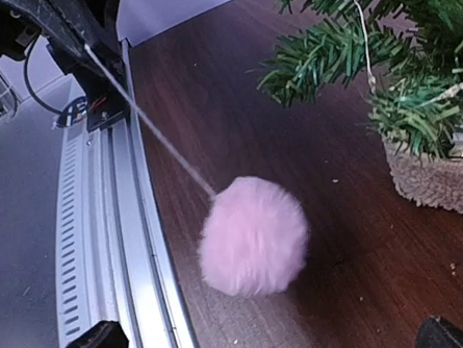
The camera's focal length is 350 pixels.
With 12 o'clock as straight ahead, which is closer to the direction of the tan pot at (459, 185) for a viewer at the camera looking where it looks: 3 o'clock or 9 o'clock?
3 o'clock
Compared with panning left, does panning the camera right carry less or more chance of the tan pot at (459, 185) blocking the middle of the view?
more
